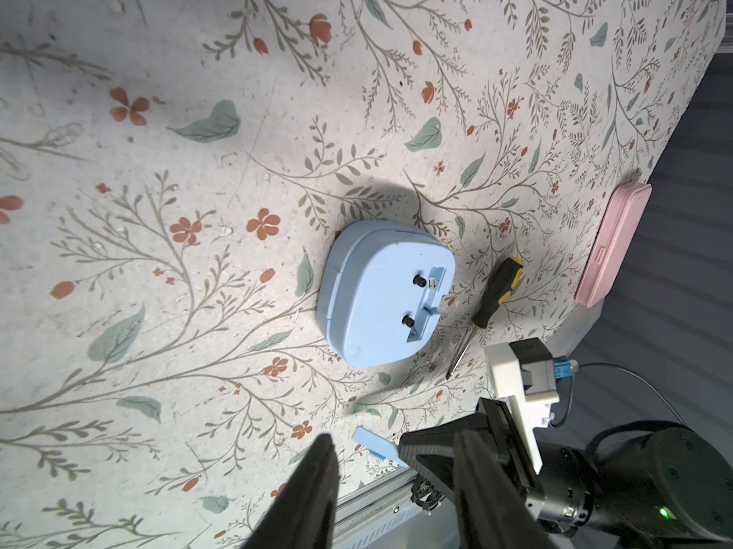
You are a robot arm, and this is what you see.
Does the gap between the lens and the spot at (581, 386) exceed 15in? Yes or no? Yes
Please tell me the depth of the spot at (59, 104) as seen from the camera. 4.6in
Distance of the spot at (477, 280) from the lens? 12.5in
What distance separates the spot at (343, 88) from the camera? 6.5in
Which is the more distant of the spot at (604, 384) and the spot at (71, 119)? The spot at (604, 384)
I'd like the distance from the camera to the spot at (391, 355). 8.6in
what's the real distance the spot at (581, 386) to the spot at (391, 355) 24.0in
